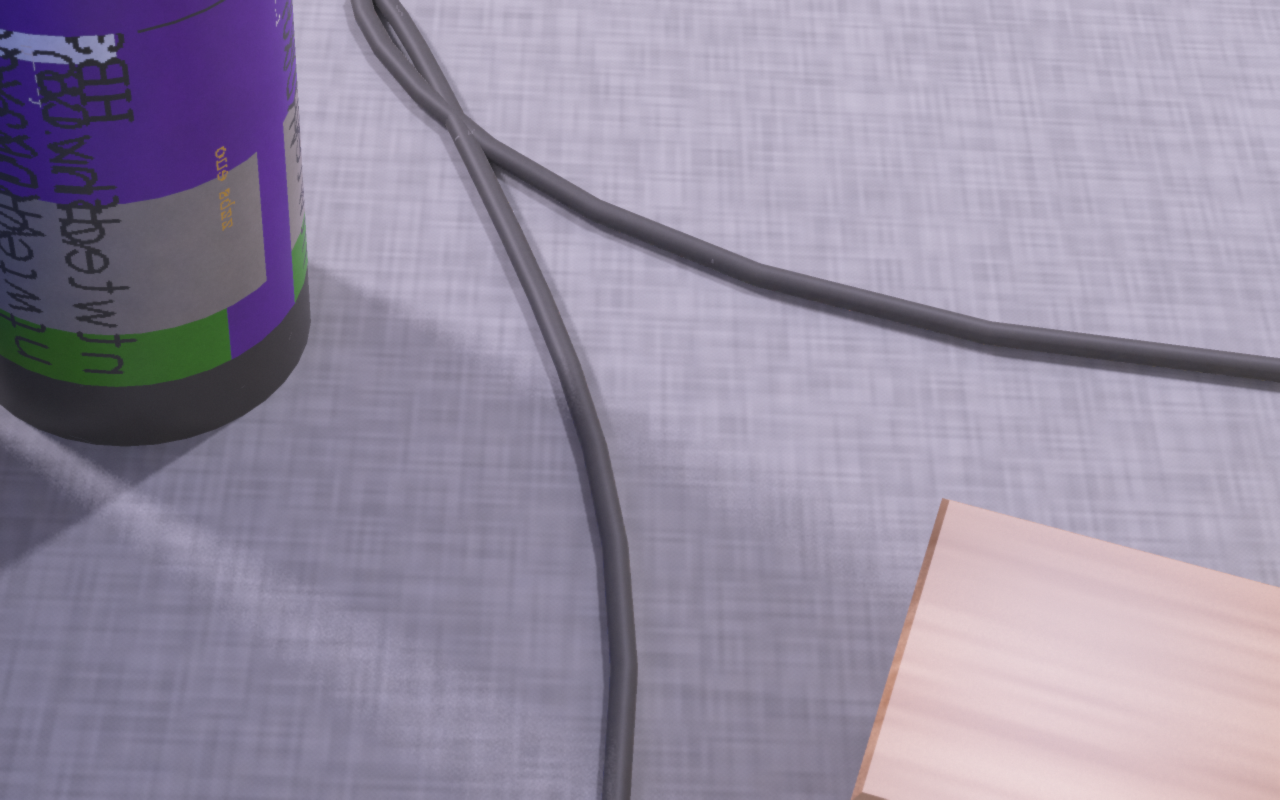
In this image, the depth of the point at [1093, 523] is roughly 16.6 inches.
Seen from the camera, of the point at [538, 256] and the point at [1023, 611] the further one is the point at [538, 256].
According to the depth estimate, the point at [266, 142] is 15.5 inches from the camera.
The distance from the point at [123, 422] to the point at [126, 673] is 1.9 inches.
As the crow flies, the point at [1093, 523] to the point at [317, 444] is 5.3 inches.
